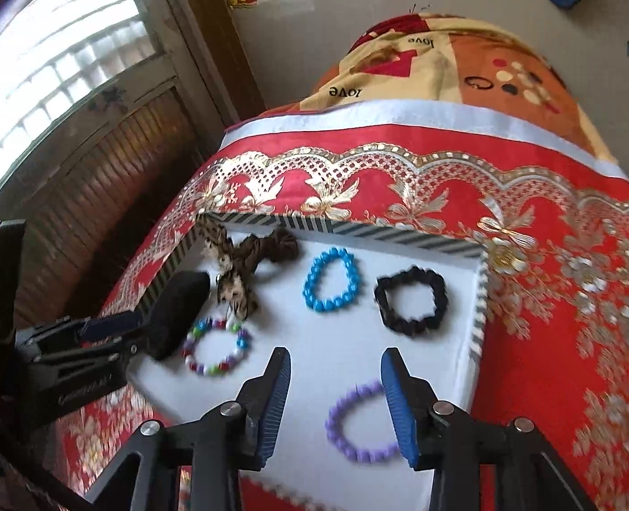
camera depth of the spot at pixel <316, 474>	15.1 cm
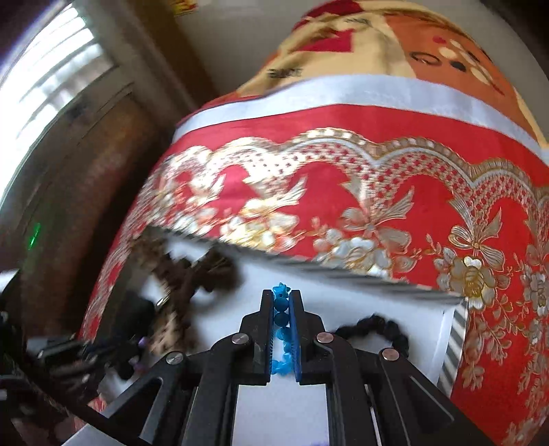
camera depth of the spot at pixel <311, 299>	15.8 cm
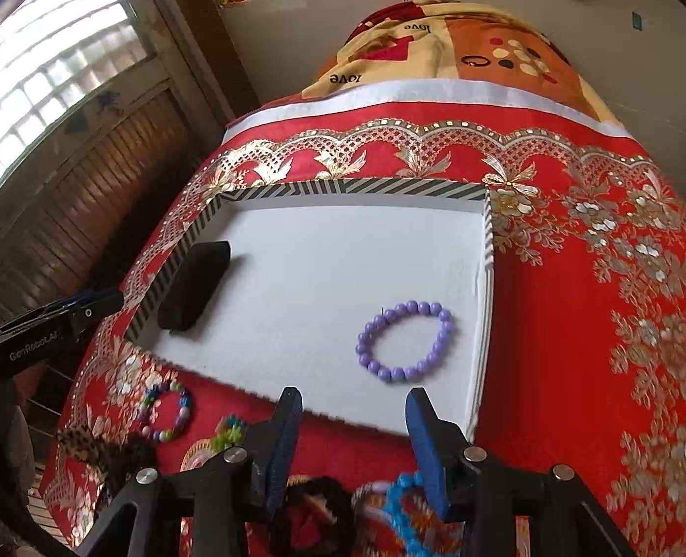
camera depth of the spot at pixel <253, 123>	48.1 cm
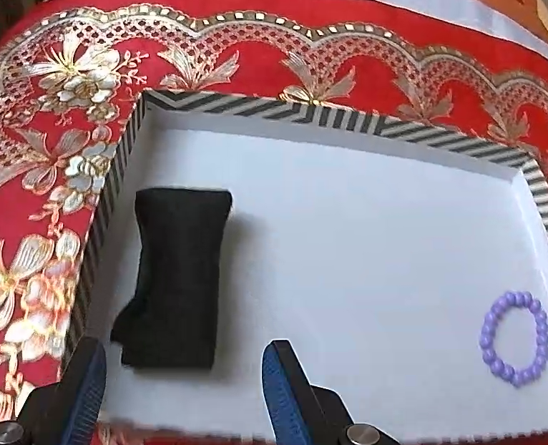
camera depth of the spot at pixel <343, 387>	22.8 cm
